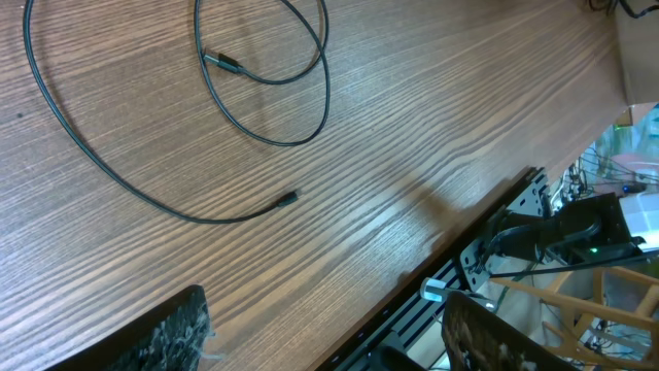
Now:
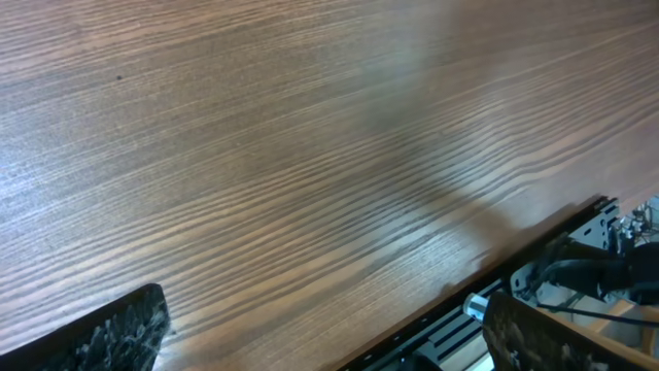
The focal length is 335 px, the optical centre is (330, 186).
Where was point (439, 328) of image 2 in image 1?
[400, 316]
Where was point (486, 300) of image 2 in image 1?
[441, 283]
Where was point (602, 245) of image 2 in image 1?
[537, 212]
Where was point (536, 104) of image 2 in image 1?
[459, 91]
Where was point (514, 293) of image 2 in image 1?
[465, 269]
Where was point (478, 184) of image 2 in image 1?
[417, 173]
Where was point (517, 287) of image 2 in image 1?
[467, 264]
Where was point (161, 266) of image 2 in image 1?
[99, 306]
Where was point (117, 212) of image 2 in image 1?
[40, 258]
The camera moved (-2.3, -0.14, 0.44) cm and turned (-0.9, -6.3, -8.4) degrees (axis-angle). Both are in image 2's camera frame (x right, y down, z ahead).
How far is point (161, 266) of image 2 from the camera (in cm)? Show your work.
Match in image 1: (99, 306)
Lens distortion: small
Corrected for the turn = (99, 306) rotated by (0.9, 6.3, 8.4) degrees = (137, 262)
Disparity in x = 137 - 161 = -24 px
Pixels from centre = 137 - 330 = -193 px
Depth = (focal length × move right - pixels from centre × move ahead) / disparity = (335 × (-2.3) - (-193) × 0.44) / (-24) = (-770.5 - (-84.92)) / (-24) = -685.58 / (-24) = 28.6 cm
